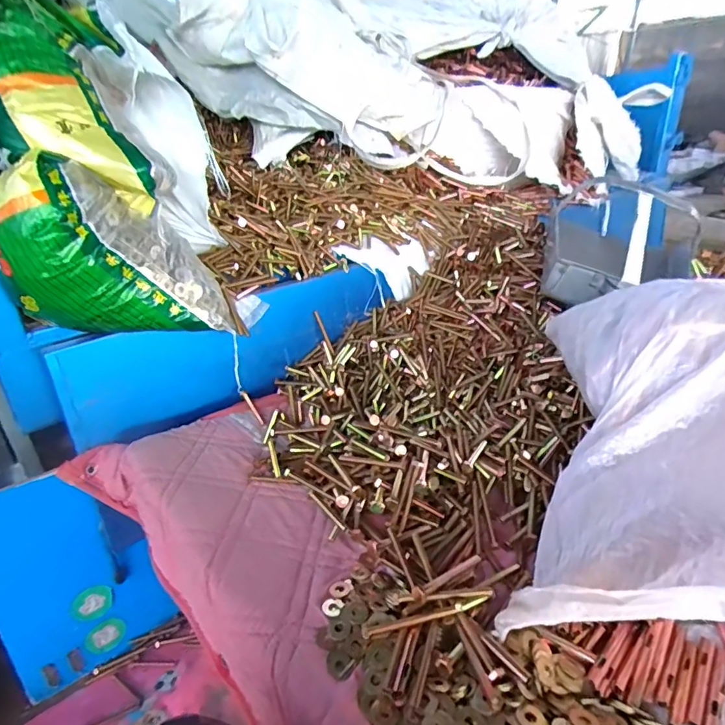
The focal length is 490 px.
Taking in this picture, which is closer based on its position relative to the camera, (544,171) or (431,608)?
(431,608)

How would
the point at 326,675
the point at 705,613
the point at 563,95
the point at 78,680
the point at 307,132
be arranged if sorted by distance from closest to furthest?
1. the point at 705,613
2. the point at 326,675
3. the point at 78,680
4. the point at 307,132
5. the point at 563,95

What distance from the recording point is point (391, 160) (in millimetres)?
1382

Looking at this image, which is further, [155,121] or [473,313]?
[473,313]

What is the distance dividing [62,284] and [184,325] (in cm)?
19.1

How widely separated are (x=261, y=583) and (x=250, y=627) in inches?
1.98

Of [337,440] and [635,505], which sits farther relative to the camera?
[337,440]

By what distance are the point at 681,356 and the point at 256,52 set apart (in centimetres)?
120.5

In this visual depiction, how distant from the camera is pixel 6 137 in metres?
0.687

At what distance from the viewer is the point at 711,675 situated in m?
0.478

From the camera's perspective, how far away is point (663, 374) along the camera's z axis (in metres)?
0.633

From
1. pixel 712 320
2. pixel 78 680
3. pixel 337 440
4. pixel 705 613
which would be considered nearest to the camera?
pixel 705 613

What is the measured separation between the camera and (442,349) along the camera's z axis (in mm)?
1043

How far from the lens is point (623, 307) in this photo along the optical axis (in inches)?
29.38

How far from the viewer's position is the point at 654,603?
432mm

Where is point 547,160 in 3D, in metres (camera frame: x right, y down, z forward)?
(0.597, -0.657, 1.604)

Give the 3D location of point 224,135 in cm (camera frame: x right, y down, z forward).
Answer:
(-41.1, -67.1, 140.5)

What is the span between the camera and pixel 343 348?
3.446 ft

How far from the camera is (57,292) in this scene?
700 millimetres

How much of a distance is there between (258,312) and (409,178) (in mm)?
714

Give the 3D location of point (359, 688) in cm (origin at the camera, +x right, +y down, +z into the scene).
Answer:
(-0.4, 31.6, 47.8)

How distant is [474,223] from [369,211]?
28.2 cm
